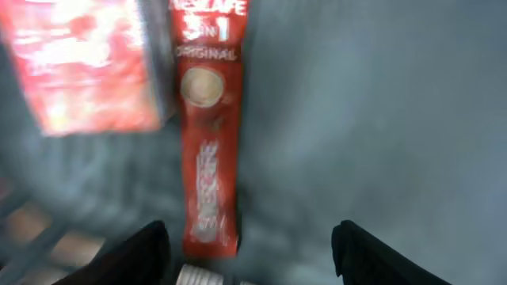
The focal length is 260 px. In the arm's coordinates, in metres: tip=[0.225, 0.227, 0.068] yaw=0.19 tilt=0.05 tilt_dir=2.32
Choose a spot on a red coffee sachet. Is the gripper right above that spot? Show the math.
Red coffee sachet: pixel (207, 158)
Where the gripper would land: (254, 170)
Error right in the picture ≈ -0.022 m
Error up in the picture ≈ 0.010 m
Picture right, in the arm's axes = (cos(yaw), sin(yaw)) = (cos(0.19), sin(0.19)) = (0.982, 0.189)
Picture up, in the arm's axes = (-sin(yaw), cos(yaw)) = (-0.189, 0.982)
Move = error right × picture right + error up × picture up = -0.022 × (0.982, 0.189) + 0.010 × (-0.189, 0.982) = (-0.023, 0.006) m
New position = tip + move = (0.225, 0.227) + (-0.023, 0.006) = (0.202, 0.233) m
Length of the move = √((-0.023)² + 0.006²) = 0.024 m
Lined up (within 0.02 m)? 0.024 ≥ 0.02, so no
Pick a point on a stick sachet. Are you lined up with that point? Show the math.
Stick sachet: pixel (207, 135)
Where the gripper would land: (254, 170)
Error right in the picture ≈ -0.022 m
Error up in the picture ≈ 0.024 m
Picture right, in the arm's axes = (cos(yaw), sin(yaw)) = (cos(0.19), sin(0.19)) = (0.982, 0.189)
Picture up, in the arm's axes = (-sin(yaw), cos(yaw)) = (-0.189, 0.982)
Move = error right × picture right + error up × picture up = -0.022 × (0.982, 0.189) + 0.024 × (-0.189, 0.982) = (-0.026, 0.019) m
New position = tip + move = (0.225, 0.227) + (-0.026, 0.019) = (0.199, 0.246) m
Length of the move = √((-0.026)² + 0.019²) = 0.032 m
Lined up (within 0.02 m)? 0.032 ≥ 0.02, so no
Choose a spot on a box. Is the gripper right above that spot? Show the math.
Box: pixel (87, 64)
Where the gripper would land: (254, 170)
Error right in the picture ≈ -0.061 m
Error up in the picture ≈ 0.058 m
Picture right, in the arm's axes = (cos(yaw), sin(yaw)) = (cos(0.19), sin(0.19)) = (0.982, 0.189)
Picture up, in the arm's axes = (-sin(yaw), cos(yaw)) = (-0.189, 0.982)
Move = error right × picture right + error up × picture up = -0.061 × (0.982, 0.189) + 0.058 × (-0.189, 0.982) = (-0.071, 0.045) m
New position = tip + move = (0.225, 0.227) + (-0.071, 0.045) = (0.154, 0.272) m
Length of the move = √((-0.071)² + 0.045²) = 0.084 m
Lined up (within 0.02 m)? 0.084 ≥ 0.02, so no
